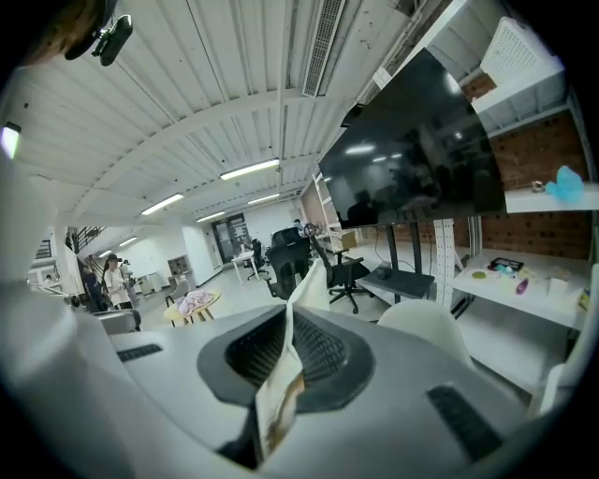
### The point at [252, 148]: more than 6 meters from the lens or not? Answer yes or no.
no

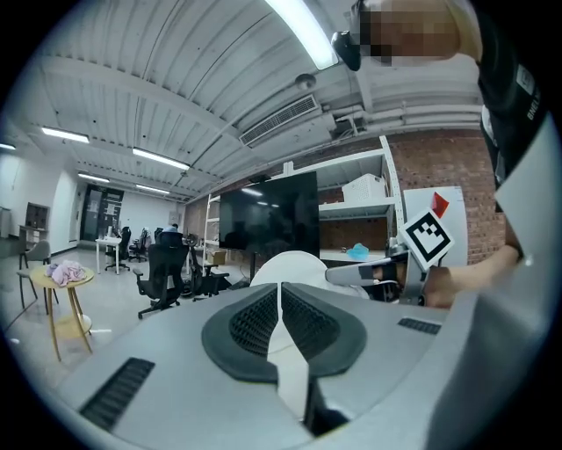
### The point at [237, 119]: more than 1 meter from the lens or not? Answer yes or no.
yes

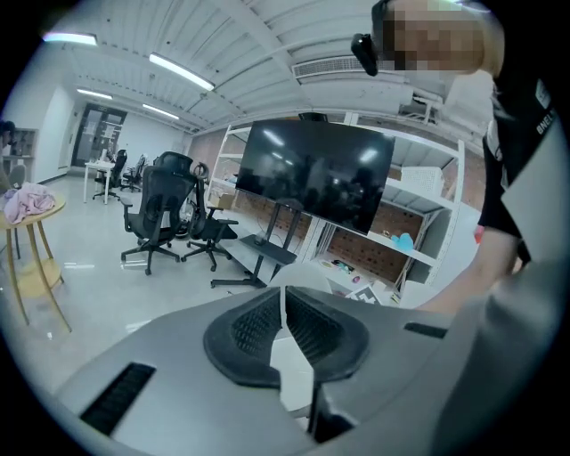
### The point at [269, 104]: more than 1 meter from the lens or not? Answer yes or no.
yes

